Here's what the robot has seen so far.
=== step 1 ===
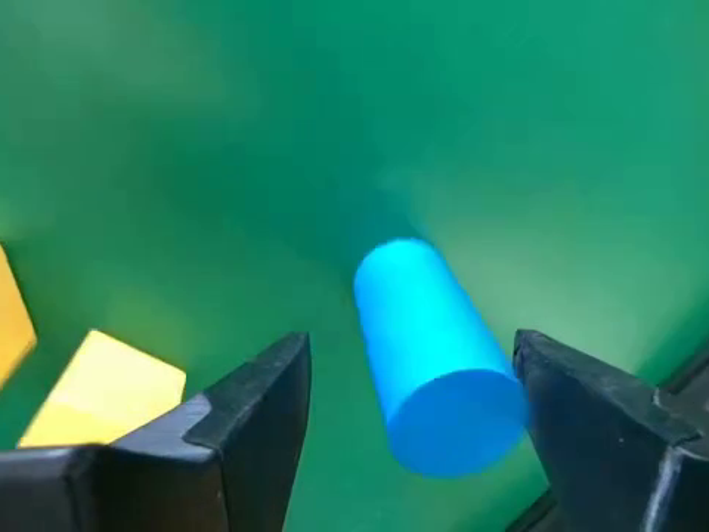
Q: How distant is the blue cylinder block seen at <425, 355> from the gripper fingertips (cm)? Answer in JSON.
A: {"estimate_cm": 1.6}
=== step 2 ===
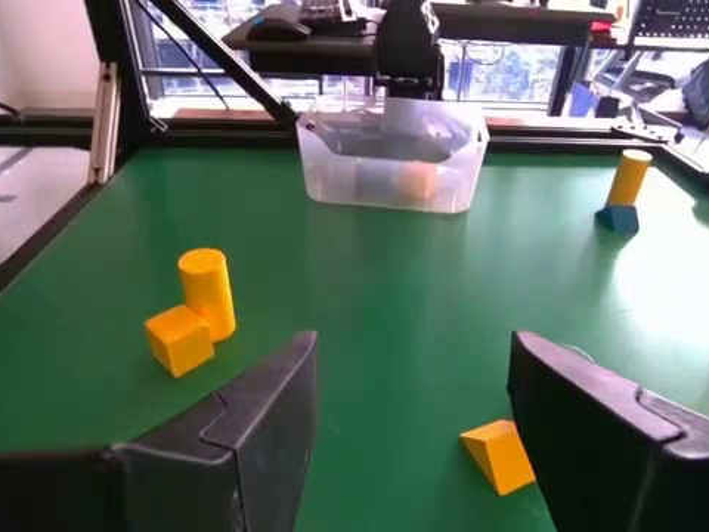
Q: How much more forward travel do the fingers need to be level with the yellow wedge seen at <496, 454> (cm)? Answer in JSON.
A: {"estimate_cm": 10.9}
